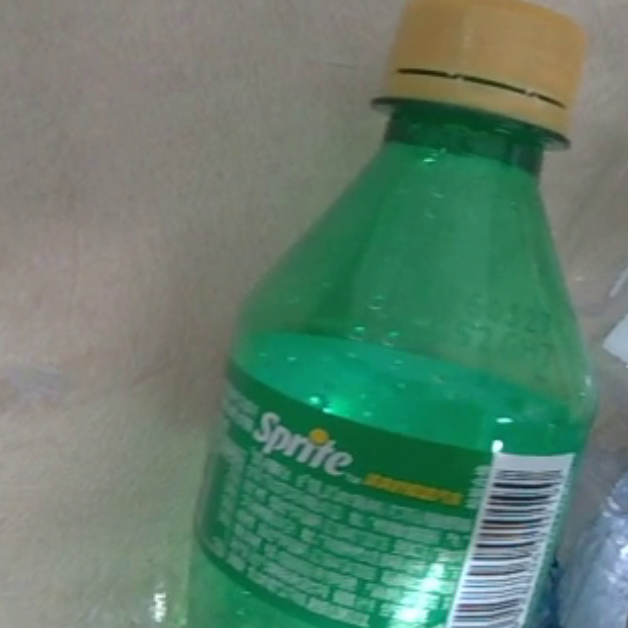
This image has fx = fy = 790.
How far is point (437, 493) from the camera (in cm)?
10.7
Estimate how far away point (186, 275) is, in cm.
16.1
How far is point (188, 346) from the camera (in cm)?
16.4
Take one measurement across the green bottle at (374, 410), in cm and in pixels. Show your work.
Physical size ≈ 5.3 cm
Endpoints: (228, 378), (577, 455)
Apparent size = √((577 − 228)² + (455 − 378)²) = 357 px
